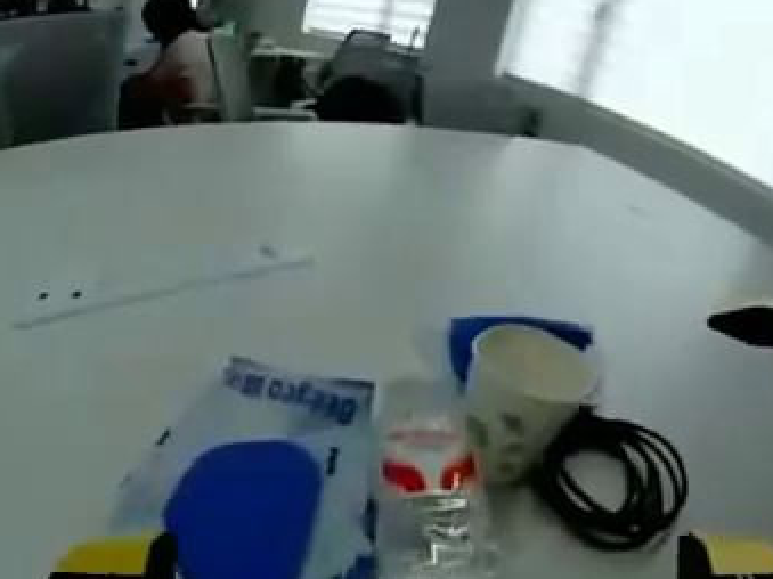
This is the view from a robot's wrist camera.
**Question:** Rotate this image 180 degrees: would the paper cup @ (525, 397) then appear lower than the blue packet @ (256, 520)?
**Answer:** yes

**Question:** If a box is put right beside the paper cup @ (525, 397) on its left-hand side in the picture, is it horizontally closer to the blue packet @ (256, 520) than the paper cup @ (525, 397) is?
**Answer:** yes

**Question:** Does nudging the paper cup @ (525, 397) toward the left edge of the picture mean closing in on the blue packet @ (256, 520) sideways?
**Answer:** yes

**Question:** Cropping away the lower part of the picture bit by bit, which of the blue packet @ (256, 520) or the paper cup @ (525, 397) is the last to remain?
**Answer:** the paper cup

